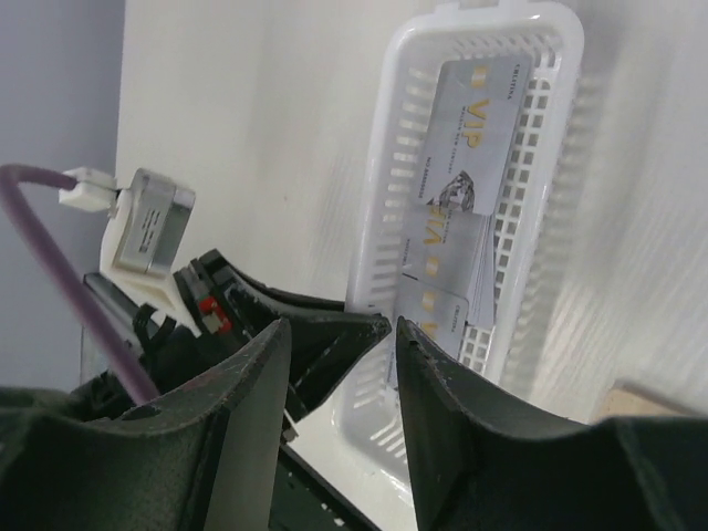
If the gripper moved left, as seen from its wrist camera, would that carry it toward the card at x=478, y=100?
[a] yes [b] no

b

Would you agree or disagree with calling it a mistake to say the card at x=478, y=100 is right of the gripper from the camera's view?
[a] disagree [b] agree

a

If a marble started at the white slotted plastic tray at x=544, y=32 and rolled straight toward the left edge of the photo, would it cross the photo's centre line?
[a] no [b] yes

b

